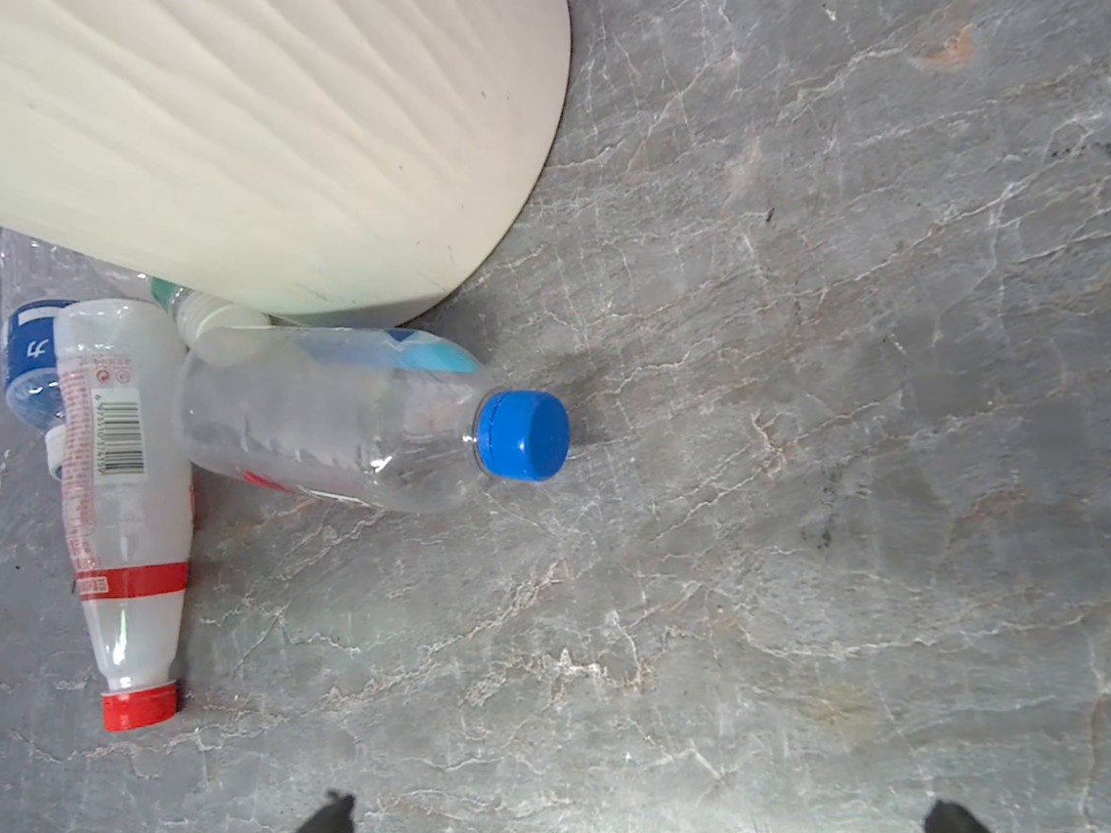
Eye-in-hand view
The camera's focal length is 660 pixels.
Is a right pan the correct fix for the red-capped bottle near (124, 511) being off-centre?
(1) yes
(2) no
Answer:
(2)
If air were blown at the barcode from the outside inward toward the photo's middle, which way would the barcode be pushed, left or right?
(1) left
(2) right
Answer:
(2)
A scan reads the image's pixels row by row starting from the top. Which does it reach first, the blue-labelled bottle near (33, 348) or the red-capped bottle near (124, 511)?
(1) the red-capped bottle
(2) the blue-labelled bottle
Answer:
(2)
If this photo were flipped upside down, would the blue-labelled bottle near (33, 348) appear above the red-capped bottle near (124, 511)?
(1) yes
(2) no
Answer:
(2)
